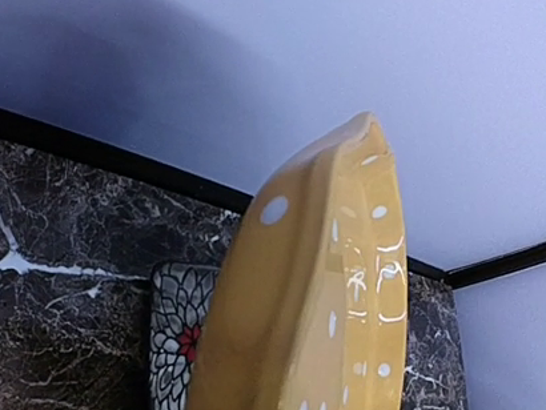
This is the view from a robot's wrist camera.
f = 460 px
Input: Estimate the distance from the camera to point x=534, y=75. (in cm) Return JSON.
Output: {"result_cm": 33}
Input: Point x=440, y=232 — depth? (in cm) Return JSON.
Output: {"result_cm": 64}
Input: camera to point x=334, y=5 distance pls
(in cm) Return JSON.
Output: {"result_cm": 26}
Input: How far is point x=105, y=274 from point x=534, y=75? (in cm) Return JSON.
Output: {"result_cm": 37}
Input: From where this photo was taken, how far away is point x=337, y=123? (in cm) Return JSON.
Output: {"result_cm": 37}
Input: Guess how far point x=261, y=120 is from the lens. (in cm) Return JSON.
Output: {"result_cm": 36}
